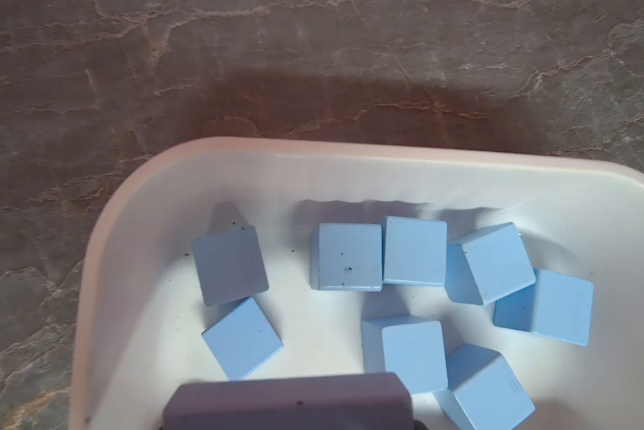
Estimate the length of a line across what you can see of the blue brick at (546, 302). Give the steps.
Physical size ≈ 2.9 cm
Edges: (539, 335), (553, 272)
Size in the image = √((553 − 539)² + (335 − 272)²) = 65 px
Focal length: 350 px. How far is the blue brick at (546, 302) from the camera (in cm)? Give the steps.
Distance from the camera = focal length × physical size ÷ size in the image = 350 × 2.9 ÷ 65 = 15.6 cm
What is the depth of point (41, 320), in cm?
17.9
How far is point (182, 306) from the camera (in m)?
0.179
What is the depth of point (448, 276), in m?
0.185
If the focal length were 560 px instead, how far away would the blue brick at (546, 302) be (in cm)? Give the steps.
Distance from the camera = focal length × physical size ÷ size in the image = 560 × 2.9 ÷ 65 = 25.0 cm
